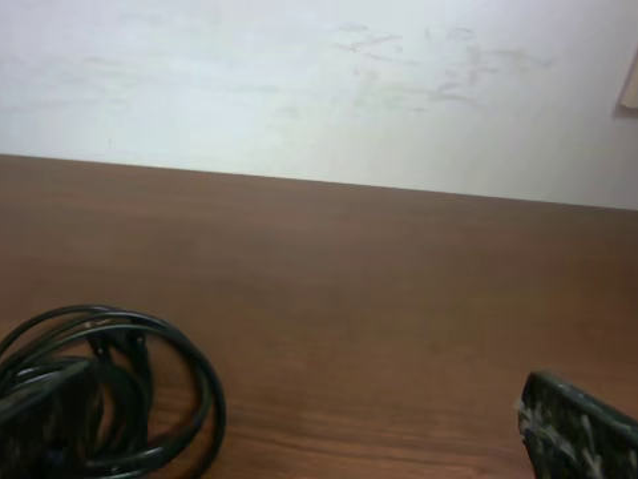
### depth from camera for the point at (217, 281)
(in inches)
approx. 16.1 inches

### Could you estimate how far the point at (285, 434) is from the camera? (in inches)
approx. 10.8 inches

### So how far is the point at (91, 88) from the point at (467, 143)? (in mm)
approx. 521 millimeters

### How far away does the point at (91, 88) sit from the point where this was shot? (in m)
approx. 0.586 meters

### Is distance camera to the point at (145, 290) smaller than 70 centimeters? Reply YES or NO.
YES

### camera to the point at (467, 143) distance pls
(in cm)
approx. 58.7 centimeters

